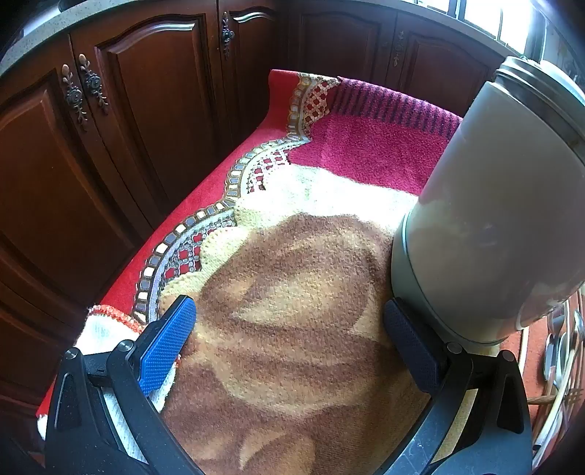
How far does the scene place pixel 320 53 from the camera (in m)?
0.651

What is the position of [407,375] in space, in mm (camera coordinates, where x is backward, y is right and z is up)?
(-88, 60, -69)

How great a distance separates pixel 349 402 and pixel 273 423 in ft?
0.119

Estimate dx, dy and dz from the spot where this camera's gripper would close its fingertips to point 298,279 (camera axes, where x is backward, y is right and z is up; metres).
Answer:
(0.008, 0.005, 0.013)

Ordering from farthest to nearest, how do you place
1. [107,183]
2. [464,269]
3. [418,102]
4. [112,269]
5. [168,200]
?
[168,200], [112,269], [107,183], [418,102], [464,269]

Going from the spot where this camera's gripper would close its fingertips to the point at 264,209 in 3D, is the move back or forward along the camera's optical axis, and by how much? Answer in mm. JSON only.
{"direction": "forward", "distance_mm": 22}

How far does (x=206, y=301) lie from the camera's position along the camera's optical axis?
11.5 centimetres

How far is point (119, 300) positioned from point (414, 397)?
7.14 inches

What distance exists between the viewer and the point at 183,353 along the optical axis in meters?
0.097

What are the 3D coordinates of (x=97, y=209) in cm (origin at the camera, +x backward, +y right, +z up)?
(-37.5, -44.3, 6.9)

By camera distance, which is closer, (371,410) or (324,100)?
(371,410)

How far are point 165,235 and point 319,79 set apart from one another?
21.0 cm

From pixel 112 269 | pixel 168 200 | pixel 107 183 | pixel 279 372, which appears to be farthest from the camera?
pixel 168 200

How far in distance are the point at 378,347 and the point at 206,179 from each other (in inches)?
6.89

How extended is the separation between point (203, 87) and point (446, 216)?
66.1 cm

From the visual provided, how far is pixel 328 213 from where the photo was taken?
150 millimetres

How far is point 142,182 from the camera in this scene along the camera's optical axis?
477 mm

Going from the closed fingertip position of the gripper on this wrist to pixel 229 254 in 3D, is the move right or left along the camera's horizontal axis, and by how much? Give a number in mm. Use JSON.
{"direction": "left", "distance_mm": 36}

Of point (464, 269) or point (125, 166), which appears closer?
point (464, 269)

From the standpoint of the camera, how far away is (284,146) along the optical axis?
0.654 ft

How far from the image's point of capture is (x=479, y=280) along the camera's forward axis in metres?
0.061

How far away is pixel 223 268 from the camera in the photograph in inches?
5.01

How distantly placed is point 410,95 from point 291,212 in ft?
2.728

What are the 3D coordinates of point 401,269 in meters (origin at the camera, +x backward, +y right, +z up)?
(-0.107, 0.058, -0.016)

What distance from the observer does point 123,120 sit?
1.111ft

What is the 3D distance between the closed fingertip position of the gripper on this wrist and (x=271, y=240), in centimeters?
3.7
